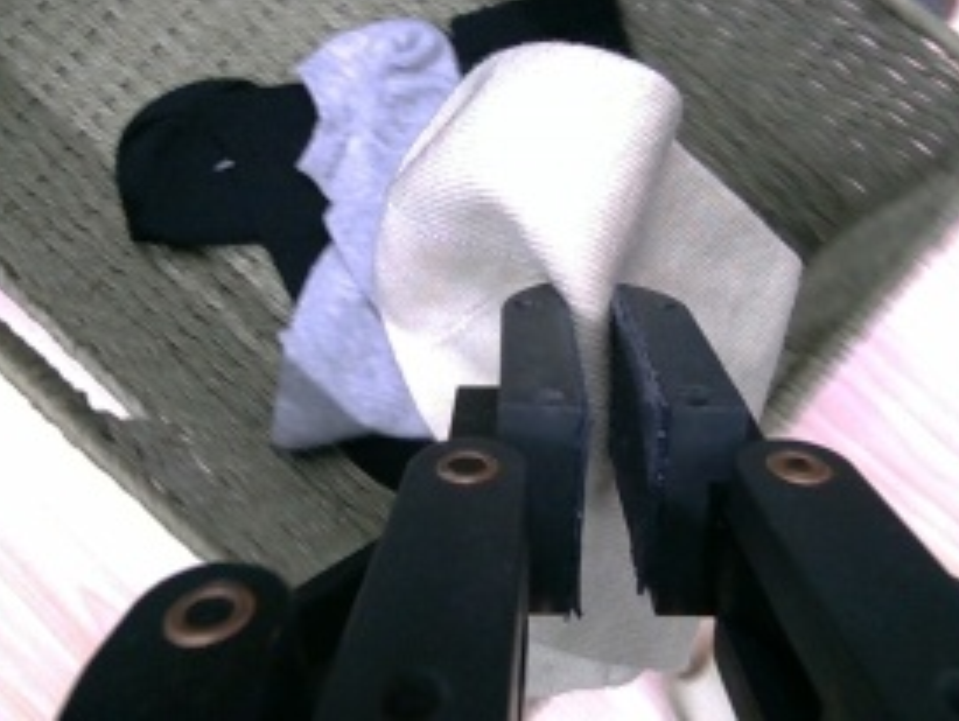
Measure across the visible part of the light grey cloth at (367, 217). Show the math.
True size ≈ 17.4 cm
Opposite edges: (350, 434), (383, 22)
Apparent size = √((383 - 350)² + (434 - 22)²) = 413 px
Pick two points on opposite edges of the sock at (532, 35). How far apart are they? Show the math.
True size ≈ 7.2 cm
Opposite edges: (461, 57), (618, 10)
Apparent size = √((618 - 461)² + (57 - 10)²) = 164 px
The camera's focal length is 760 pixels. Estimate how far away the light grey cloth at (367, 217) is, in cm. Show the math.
Distance from the camera = focal length × true size / apparent size = 760 × 17.4 / 413 = 32.0 cm
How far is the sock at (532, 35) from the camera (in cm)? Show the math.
Distance from the camera = focal length × true size / apparent size = 760 × 7.2 / 164 = 33.4 cm
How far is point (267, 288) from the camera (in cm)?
33.6
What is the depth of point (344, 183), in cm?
31.7
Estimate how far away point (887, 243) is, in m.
0.243
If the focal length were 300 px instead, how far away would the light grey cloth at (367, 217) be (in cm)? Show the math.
Distance from the camera = focal length × true size / apparent size = 300 × 17.4 / 413 = 12.6 cm
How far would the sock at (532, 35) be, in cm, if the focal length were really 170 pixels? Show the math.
Distance from the camera = focal length × true size / apparent size = 170 × 7.2 / 164 = 7.5 cm
